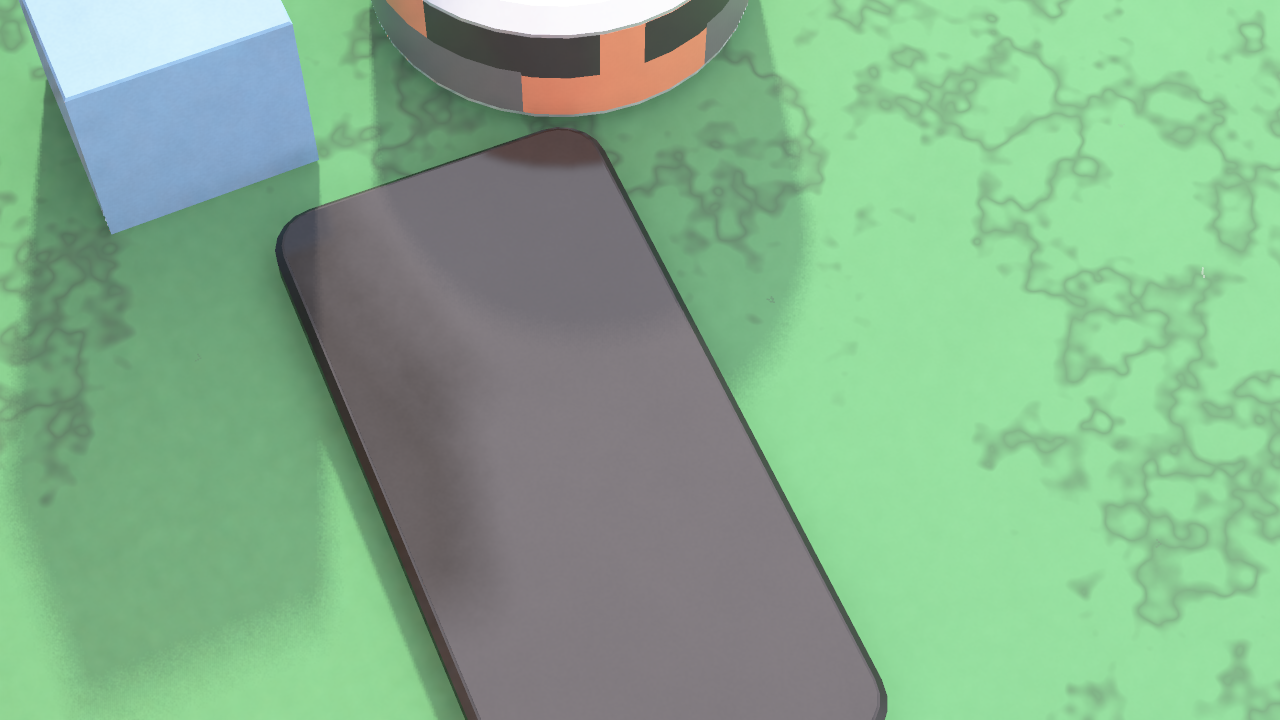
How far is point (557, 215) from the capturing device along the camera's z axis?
0.435 m

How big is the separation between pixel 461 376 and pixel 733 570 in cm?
6.6

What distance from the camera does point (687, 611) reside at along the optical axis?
15.40 inches

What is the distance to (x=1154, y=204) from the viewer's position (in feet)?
1.470

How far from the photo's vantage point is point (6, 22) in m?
0.469

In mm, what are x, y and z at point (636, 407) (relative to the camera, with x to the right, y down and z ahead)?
(-1, 9, 413)

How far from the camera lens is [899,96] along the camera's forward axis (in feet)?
1.515

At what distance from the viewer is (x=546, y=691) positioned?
38.3cm

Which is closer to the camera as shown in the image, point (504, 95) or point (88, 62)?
point (88, 62)

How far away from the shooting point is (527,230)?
1.420 ft

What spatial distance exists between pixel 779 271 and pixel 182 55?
12.5 cm

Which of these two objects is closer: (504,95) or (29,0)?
(29,0)

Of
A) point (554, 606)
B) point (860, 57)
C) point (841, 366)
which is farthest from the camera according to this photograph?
point (860, 57)

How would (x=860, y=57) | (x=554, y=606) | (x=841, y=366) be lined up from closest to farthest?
1. (x=554, y=606)
2. (x=841, y=366)
3. (x=860, y=57)

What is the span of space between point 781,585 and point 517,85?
4.77 inches

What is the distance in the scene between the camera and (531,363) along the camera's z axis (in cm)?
41.7

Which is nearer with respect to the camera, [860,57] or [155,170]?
[155,170]

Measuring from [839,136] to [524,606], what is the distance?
0.129 metres

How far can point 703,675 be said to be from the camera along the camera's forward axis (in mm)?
385

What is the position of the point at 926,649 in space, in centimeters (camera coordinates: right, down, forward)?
(5.3, 5.3, 39.7)

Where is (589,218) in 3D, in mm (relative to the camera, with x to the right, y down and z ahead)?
(-10, -29, 435)

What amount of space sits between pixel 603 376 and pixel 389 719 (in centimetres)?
7.7

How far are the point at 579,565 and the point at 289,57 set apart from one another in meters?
0.115
